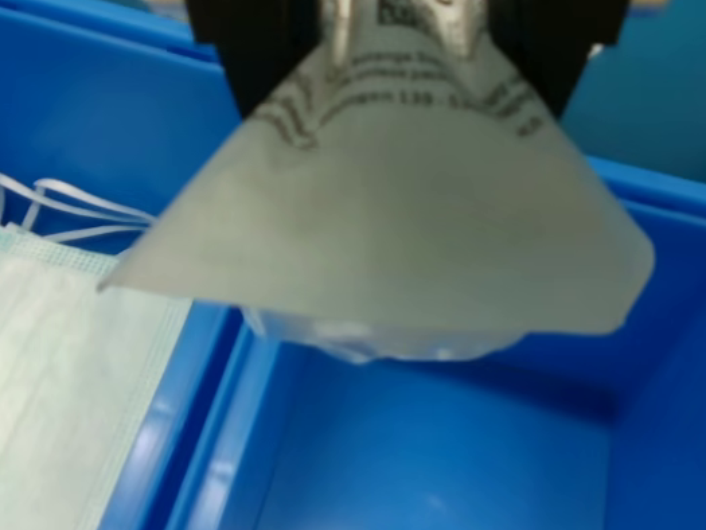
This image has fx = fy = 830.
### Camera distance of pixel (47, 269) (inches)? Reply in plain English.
The depth at pixel (47, 269) is 13.4 inches.

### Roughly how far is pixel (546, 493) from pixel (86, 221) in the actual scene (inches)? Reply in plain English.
The Euclidean distance from pixel (546, 493) to pixel (86, 221) measures 8.7 inches.

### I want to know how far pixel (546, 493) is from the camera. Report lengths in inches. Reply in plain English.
The camera sees pixel (546, 493) at a depth of 13.0 inches.

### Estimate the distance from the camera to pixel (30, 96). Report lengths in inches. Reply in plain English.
Seen from the camera, pixel (30, 96) lies at a depth of 11.9 inches.

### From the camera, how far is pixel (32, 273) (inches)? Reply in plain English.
Pixel (32, 273) lies at roughly 13.3 inches from the camera.

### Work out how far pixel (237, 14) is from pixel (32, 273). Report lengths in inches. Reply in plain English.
The distance separating pixel (237, 14) and pixel (32, 273) is roughly 10.8 inches.

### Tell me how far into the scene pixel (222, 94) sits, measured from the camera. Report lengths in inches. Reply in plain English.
From the viewpoint of this photo, pixel (222, 94) is 11.1 inches away.

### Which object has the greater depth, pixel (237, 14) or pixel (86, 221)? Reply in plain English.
Seen from the camera, of pixel (237, 14) and pixel (86, 221) the further one is pixel (86, 221).

